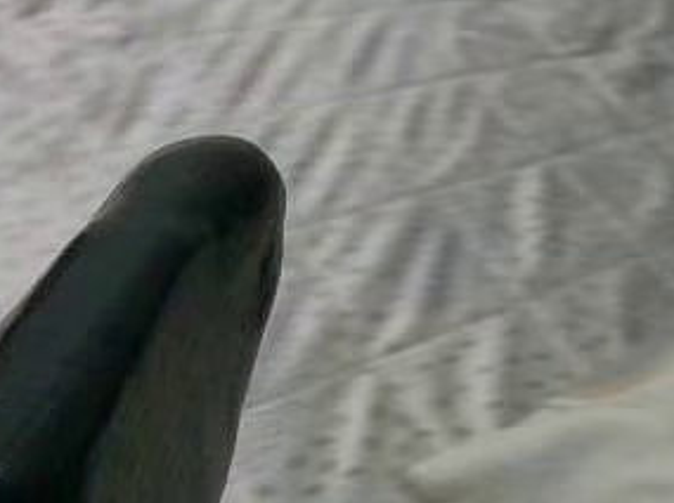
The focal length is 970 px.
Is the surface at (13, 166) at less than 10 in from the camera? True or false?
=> false
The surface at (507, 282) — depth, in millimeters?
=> It's roughly 571 mm from the lens.
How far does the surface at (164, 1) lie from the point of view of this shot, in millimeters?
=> It's 716 mm away.
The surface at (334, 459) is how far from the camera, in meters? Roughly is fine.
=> Estimated at 0.48 m.
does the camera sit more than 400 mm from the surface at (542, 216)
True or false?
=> true
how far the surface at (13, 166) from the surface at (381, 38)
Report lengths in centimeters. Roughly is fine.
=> They're about 27 cm apart.
